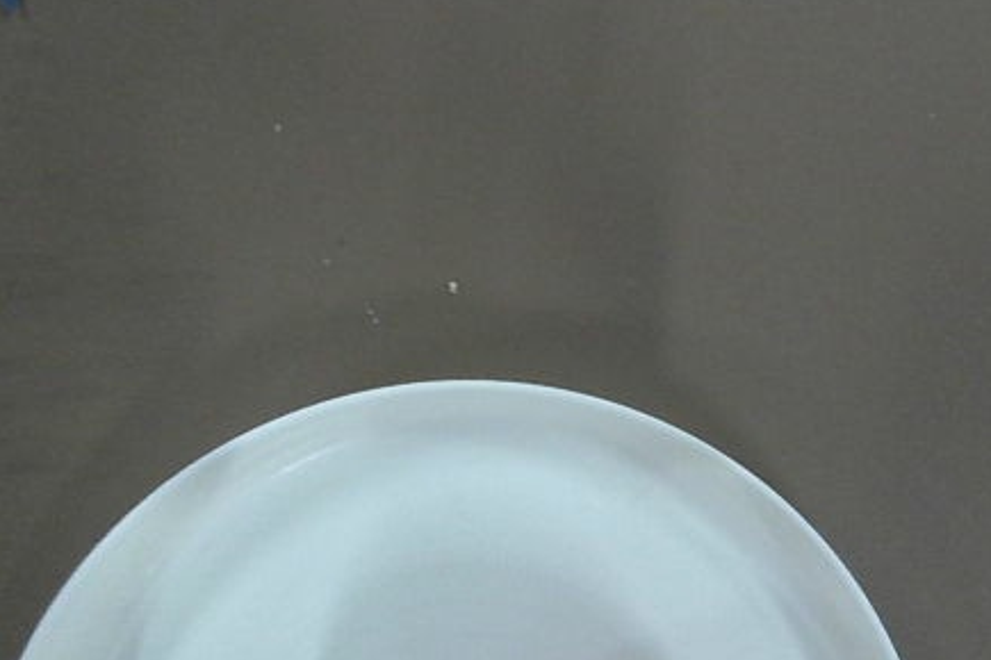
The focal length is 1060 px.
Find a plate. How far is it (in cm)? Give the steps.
Pixel: (265, 620)
Edge pixels: (53, 601), (869, 601)
Span in pixels = 869 - 53 = 816 px
Real span ≈ 15.5 cm
Distance = focal length * real span / span in pixels = 1060 * 15.5 / 816 = 20.1 cm
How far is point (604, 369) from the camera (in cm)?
22.3
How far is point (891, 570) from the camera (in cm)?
22.5
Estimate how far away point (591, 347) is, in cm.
22.3
